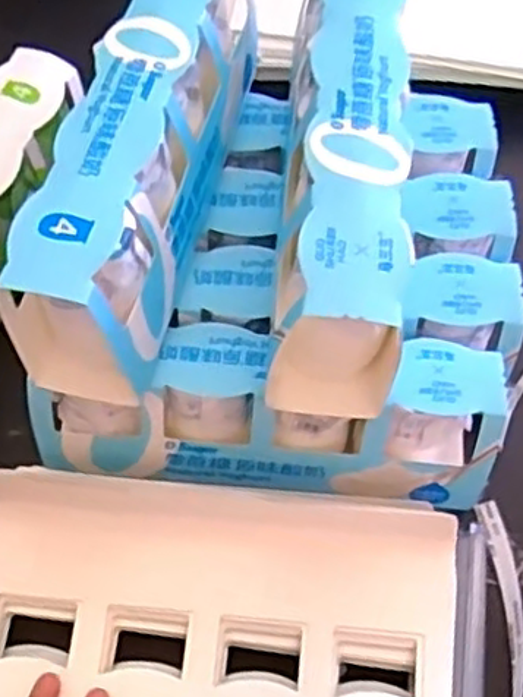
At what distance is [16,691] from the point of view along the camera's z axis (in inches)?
18.23

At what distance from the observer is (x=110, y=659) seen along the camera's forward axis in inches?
18.69

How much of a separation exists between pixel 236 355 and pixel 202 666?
0.177 meters

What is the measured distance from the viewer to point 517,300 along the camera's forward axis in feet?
1.731

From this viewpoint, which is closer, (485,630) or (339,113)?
(339,113)

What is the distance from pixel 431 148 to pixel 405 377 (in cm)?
17.6

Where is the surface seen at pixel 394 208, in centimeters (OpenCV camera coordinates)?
(6.5, -6.7, 43.1)

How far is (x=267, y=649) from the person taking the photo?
0.477m

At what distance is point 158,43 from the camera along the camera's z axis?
483 millimetres

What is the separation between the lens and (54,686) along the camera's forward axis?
453mm

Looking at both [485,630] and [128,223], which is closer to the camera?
[128,223]

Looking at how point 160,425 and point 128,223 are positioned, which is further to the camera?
point 160,425

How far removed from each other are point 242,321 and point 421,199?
5.57 inches

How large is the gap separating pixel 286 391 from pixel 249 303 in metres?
0.077

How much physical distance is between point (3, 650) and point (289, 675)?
0.165 m

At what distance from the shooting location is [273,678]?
1.553ft

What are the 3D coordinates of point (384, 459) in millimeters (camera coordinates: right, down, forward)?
(72, 65, 505)

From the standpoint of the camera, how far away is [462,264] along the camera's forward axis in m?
0.538

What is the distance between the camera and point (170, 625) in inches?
18.87

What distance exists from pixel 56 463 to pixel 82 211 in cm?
17.9

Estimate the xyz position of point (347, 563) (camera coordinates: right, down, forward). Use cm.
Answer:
(5.0, 12.4, 49.2)
